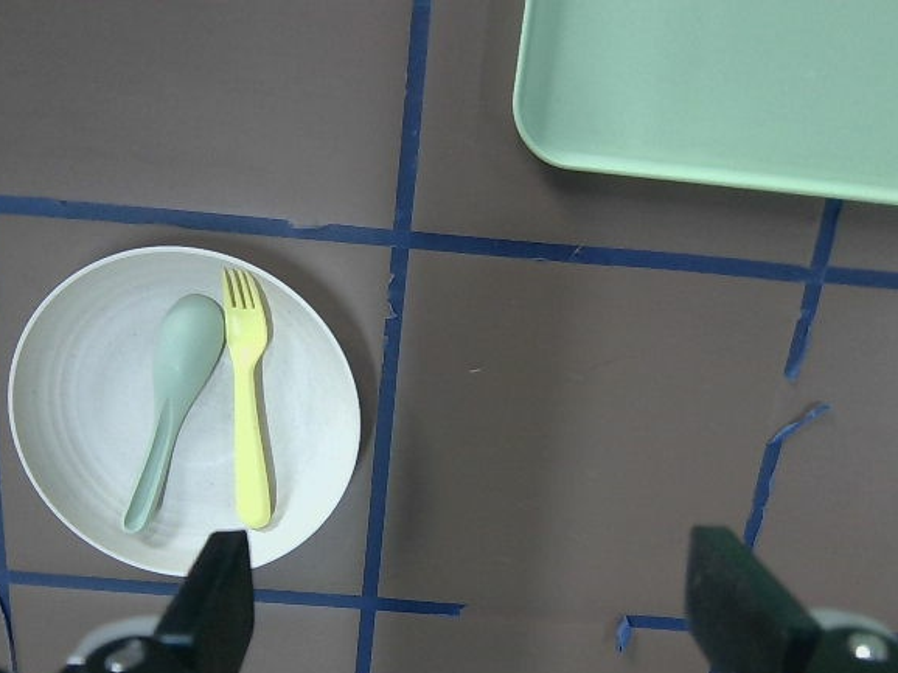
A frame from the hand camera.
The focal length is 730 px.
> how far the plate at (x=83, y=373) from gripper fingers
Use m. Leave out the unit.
0.334
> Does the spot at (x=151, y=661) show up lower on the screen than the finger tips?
yes
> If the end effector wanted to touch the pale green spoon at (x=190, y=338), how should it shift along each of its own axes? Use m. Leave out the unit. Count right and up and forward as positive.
-0.144, +0.005, +0.254
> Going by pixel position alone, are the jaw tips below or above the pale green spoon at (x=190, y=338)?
below
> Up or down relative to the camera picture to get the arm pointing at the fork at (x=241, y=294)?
up
